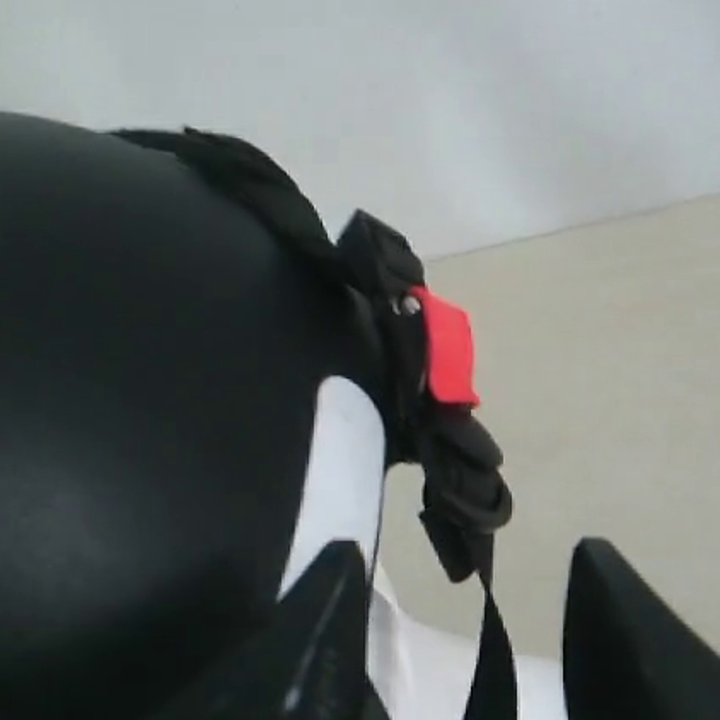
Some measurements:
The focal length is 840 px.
Question: Find the helmet and give the pixel.
Answer: (101,427)

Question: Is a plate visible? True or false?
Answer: false

